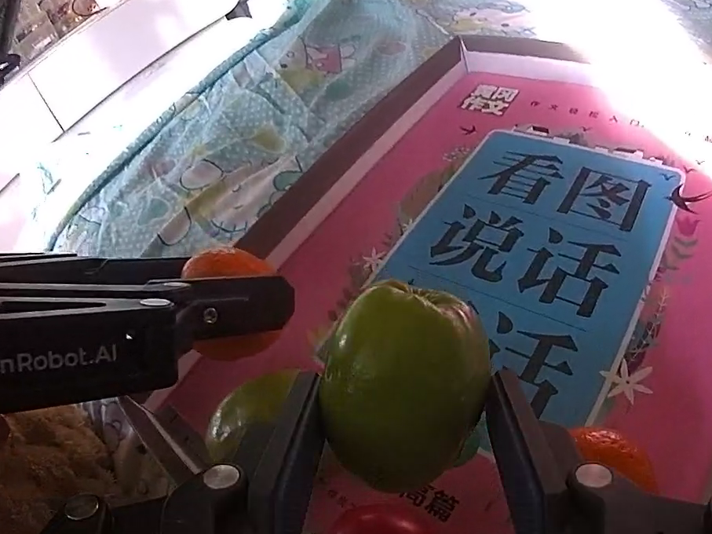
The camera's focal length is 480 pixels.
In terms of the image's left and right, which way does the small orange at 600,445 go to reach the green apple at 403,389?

left

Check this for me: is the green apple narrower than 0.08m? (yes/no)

yes

